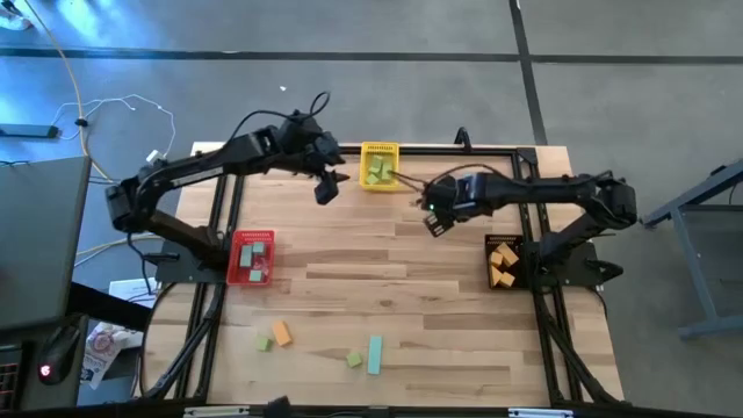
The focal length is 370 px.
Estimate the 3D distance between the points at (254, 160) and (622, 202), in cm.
68.9
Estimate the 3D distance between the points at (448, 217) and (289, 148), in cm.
41.6
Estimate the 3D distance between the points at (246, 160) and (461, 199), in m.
0.439
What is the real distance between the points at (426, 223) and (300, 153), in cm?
34.4
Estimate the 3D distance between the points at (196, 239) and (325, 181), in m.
0.338
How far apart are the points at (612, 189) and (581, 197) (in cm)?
8.6
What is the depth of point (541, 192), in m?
0.688
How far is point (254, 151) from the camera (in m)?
0.717
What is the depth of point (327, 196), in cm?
82.3
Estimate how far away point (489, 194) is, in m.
0.722
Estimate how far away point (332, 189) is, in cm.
81.1
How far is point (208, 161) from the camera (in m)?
0.696
